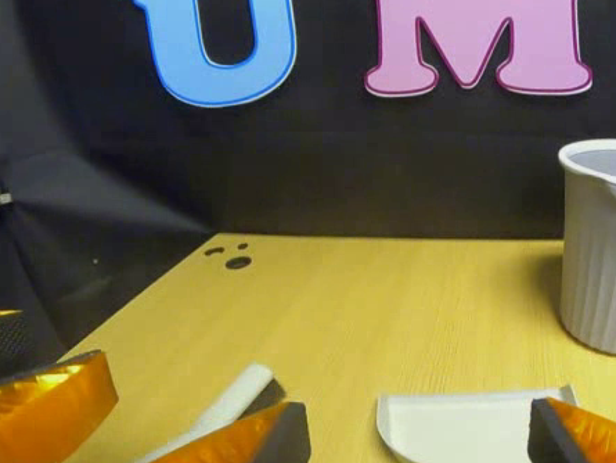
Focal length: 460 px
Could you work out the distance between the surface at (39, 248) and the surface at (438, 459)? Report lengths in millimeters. Somewhere around 821 millimeters.
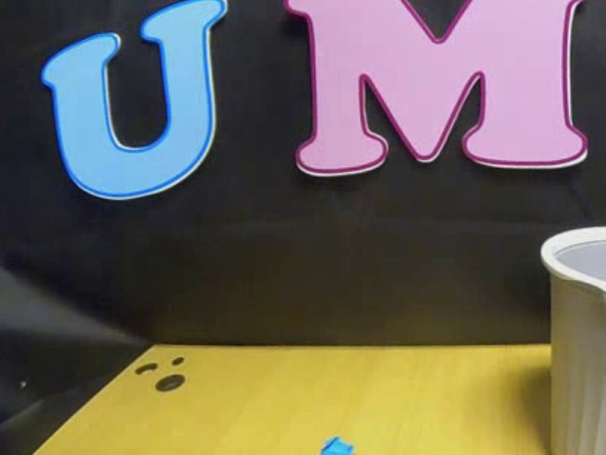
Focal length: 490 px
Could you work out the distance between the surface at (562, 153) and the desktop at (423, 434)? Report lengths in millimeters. Somewhere around 407 millimeters.
